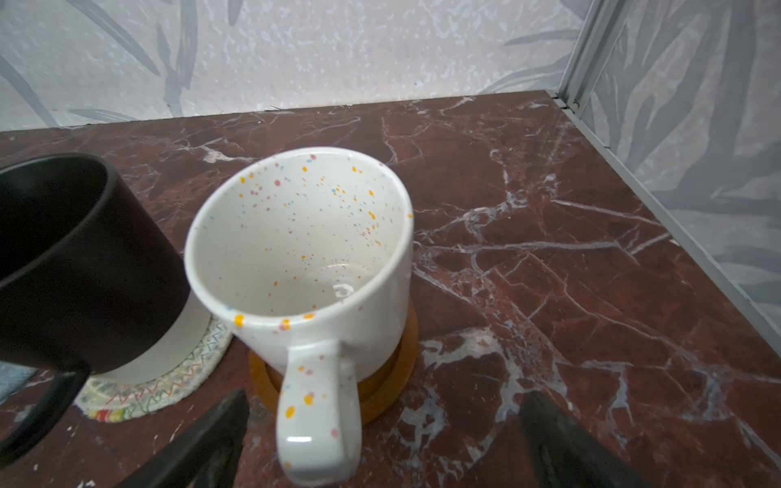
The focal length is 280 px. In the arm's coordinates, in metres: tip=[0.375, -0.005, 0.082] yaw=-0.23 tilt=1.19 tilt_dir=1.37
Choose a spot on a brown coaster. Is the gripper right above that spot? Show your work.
Brown coaster: at (400, 362)
Spot straight below the gripper: (386, 440)
Error right in the image ~ 0.010 m
Error up in the image ~ 0.035 m
Image right, in the arm's axes = (cos(yaw), sin(yaw)) = (cos(-0.23), sin(-0.23)) = (0.974, -0.228)
Image up, in the arm's axes = (-sin(yaw), cos(yaw)) = (0.228, 0.974)
Move = error right * image right + error up * image up = 0.010 * (0.974, -0.228) + 0.035 * (0.228, 0.974) = (0.018, 0.032) m
Target = tip + move = (0.375, -0.005) + (0.018, 0.032) = (0.393, 0.027) m
Length of the move = sqrt(0.018**2 + 0.032**2) = 0.037 m
Lined up (within 0.02 m)? 0.037 >= 0.02, so no
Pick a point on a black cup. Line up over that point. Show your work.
Black cup: at (75, 261)
Spot straight below the gripper: (386, 440)
Error right in the image ~ -0.115 m
Error up in the image ~ 0.042 m
Image right, in the arm's axes = (cos(yaw), sin(yaw)) = (cos(-0.23), sin(-0.23)) = (0.974, -0.228)
Image up, in the arm's axes = (-sin(yaw), cos(yaw)) = (0.228, 0.974)
Move = error right * image right + error up * image up = -0.115 * (0.974, -0.228) + 0.042 * (0.228, 0.974) = (-0.102, 0.067) m
Target = tip + move = (0.375, -0.005) + (-0.102, 0.067) = (0.273, 0.062) m
Length of the move = sqrt((-0.102)**2 + 0.067**2) = 0.122 m
Lined up before the move (within 0.02 m)? 0.122 >= 0.02, so no
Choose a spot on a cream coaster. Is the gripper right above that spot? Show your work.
Cream coaster: at (169, 389)
Spot straight below the gripper: (386, 440)
Error right in the image ~ -0.132 m
Error up in the image ~ 0.026 m
Image right, in the arm's axes = (cos(yaw), sin(yaw)) = (cos(-0.23), sin(-0.23)) = (0.974, -0.228)
Image up, in the arm's axes = (-sin(yaw), cos(yaw)) = (0.228, 0.974)
Move = error right * image right + error up * image up = -0.132 * (0.974, -0.228) + 0.026 * (0.228, 0.974) = (-0.123, 0.055) m
Target = tip + move = (0.375, -0.005) + (-0.123, 0.055) = (0.252, 0.050) m
Length of the move = sqrt((-0.123)**2 + 0.055**2) = 0.135 m
Lined up (within 0.02 m)? 0.135 >= 0.02, so no
